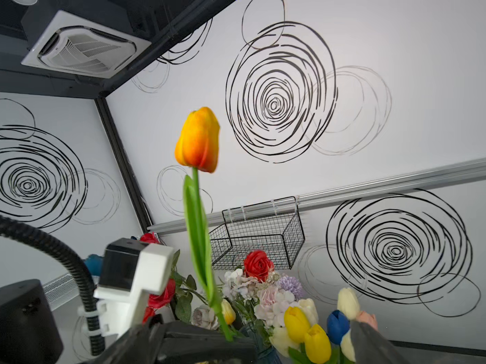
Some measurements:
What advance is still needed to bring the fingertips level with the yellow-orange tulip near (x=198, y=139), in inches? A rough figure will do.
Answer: 4 in.
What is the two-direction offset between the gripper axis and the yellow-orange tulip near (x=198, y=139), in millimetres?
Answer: 38 mm left / 54 mm up.
